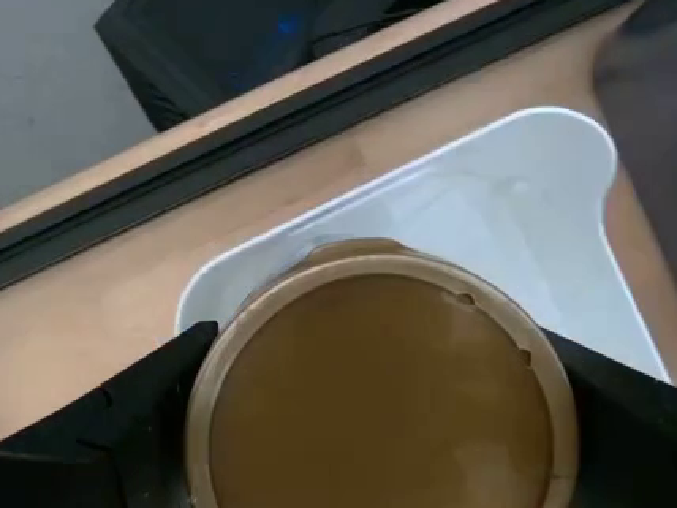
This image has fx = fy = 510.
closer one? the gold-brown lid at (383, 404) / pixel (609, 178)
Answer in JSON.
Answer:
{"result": "gold-brown lid at (383, 404)"}
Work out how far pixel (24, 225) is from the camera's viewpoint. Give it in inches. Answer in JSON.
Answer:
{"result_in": 8.0}
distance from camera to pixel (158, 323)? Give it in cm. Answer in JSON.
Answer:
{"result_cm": 22.4}
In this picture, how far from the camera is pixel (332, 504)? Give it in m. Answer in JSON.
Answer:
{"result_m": 0.078}
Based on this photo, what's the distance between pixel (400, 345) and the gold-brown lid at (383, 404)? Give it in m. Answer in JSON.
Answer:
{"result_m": 0.009}
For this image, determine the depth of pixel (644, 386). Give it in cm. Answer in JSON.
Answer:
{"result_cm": 7.5}
